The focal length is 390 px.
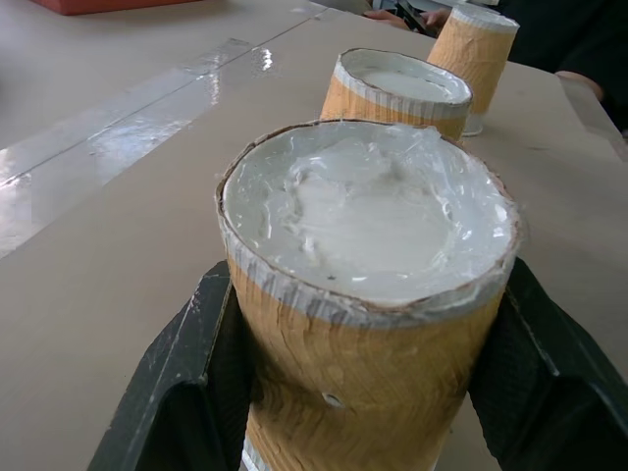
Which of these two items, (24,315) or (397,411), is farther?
(24,315)

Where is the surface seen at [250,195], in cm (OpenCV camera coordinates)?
(-1.1, -0.7, 6.9)

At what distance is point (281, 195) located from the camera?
0.234ft

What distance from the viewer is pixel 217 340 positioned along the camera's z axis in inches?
2.55

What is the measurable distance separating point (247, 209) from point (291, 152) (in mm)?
19

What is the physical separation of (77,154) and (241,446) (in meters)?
0.192

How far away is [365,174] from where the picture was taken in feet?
0.255

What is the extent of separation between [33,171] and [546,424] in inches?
8.79

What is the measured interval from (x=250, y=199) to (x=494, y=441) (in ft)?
0.202

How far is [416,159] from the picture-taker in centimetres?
8.1

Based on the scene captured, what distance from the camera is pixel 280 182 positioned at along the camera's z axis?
0.242 feet

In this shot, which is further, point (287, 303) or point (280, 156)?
point (280, 156)

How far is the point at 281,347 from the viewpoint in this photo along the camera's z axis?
0.063 meters

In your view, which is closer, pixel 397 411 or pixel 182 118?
pixel 397 411

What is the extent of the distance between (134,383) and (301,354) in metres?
0.027

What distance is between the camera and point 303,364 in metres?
0.062

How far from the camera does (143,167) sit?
20.5cm

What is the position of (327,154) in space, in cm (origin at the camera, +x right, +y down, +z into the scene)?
(0.3, -1.7, 8.1)

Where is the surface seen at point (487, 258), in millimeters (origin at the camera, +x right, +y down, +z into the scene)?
(27, 3, 61)

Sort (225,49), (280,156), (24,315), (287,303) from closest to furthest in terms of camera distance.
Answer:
(287,303) → (280,156) → (24,315) → (225,49)

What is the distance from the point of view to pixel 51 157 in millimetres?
197

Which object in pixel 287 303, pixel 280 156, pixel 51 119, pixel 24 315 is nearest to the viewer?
pixel 287 303

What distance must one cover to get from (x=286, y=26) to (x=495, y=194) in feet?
1.535
